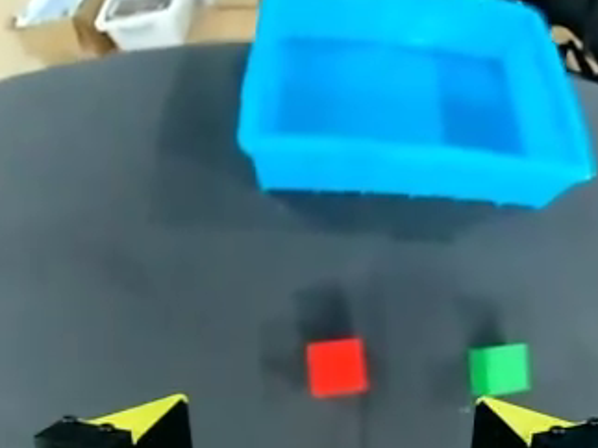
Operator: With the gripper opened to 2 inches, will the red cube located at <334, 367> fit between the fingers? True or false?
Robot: True.
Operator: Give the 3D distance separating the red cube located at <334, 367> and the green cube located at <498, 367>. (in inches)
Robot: 4 inches.
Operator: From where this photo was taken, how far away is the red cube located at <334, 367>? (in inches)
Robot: 9 inches.
